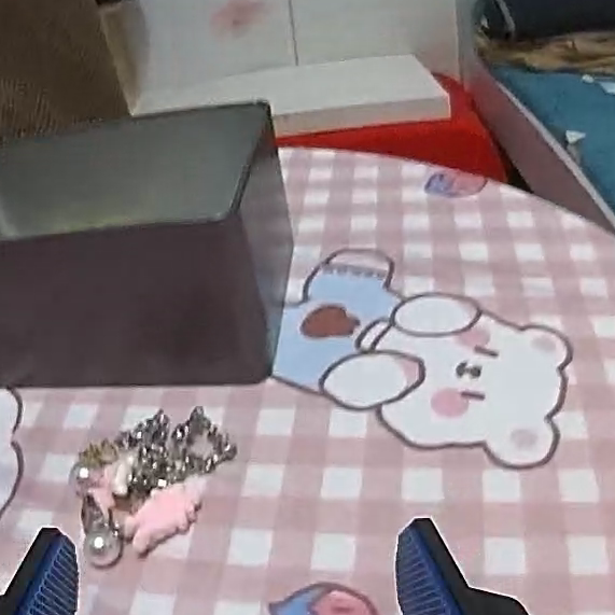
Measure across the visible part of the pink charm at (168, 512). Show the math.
Physical span ~ 2.8 cm
Opposite edges: (124, 537), (203, 493)
Span in the image = sqrt((203 - 124)**2 + (537 - 493)**2) = 90 px
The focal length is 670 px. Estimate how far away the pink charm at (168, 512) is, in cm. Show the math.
Depth = focal length * physical span / span in the image = 670 * 2.8 / 90 = 20.8 cm
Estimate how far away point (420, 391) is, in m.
0.222
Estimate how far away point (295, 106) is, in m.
1.218
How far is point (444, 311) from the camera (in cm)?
24.8
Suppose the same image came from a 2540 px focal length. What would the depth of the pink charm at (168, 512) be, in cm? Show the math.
Depth = focal length * physical span / span in the image = 2540 * 2.8 / 90 = 79.0 cm
